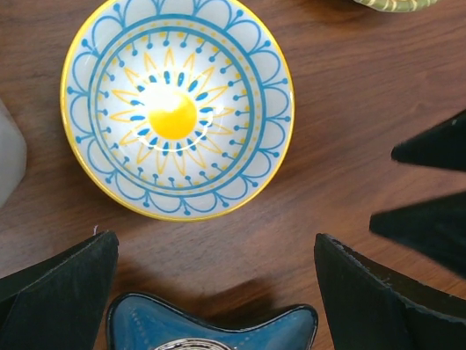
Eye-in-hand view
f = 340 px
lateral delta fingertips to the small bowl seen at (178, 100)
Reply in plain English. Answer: Roughly 0.026 meters to the left for the small bowl seen at (178, 100).
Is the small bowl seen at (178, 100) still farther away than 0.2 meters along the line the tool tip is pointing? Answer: No.
